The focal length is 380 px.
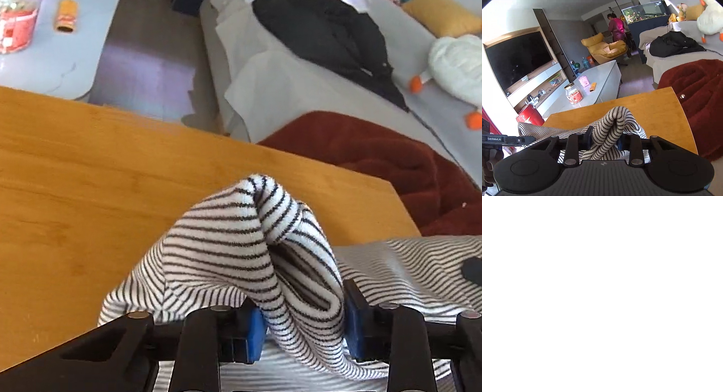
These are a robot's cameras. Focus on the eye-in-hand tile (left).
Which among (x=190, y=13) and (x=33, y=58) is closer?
(x=33, y=58)

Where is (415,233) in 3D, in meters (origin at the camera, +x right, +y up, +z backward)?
(0.225, -0.049, -0.450)

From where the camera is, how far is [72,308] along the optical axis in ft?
0.661

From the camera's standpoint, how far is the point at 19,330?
0.175 m

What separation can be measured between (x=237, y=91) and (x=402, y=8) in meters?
1.001

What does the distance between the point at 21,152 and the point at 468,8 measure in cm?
174.1

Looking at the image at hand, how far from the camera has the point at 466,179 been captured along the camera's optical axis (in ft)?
2.334

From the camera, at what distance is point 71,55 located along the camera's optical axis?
22.47 inches

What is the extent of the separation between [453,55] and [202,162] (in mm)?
1100

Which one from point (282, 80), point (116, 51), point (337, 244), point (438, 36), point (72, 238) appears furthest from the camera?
point (116, 51)

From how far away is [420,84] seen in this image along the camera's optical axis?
1.182 m

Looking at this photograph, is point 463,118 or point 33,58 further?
point 463,118

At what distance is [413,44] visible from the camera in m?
1.278

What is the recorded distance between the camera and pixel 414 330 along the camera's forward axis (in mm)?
79

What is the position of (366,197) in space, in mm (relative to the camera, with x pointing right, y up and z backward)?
(155, -2, -448)

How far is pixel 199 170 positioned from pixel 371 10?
1.618 meters

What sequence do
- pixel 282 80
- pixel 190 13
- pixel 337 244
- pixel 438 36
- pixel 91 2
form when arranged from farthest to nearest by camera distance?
pixel 190 13 → pixel 438 36 → pixel 282 80 → pixel 91 2 → pixel 337 244

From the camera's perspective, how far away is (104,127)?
322 millimetres

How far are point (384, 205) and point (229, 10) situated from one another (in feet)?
3.898

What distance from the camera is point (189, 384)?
0.219 ft

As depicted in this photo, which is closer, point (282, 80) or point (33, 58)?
point (33, 58)

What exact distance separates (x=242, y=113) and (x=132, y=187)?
811 millimetres

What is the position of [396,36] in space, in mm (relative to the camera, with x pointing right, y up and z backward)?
(626, 670, -1366)
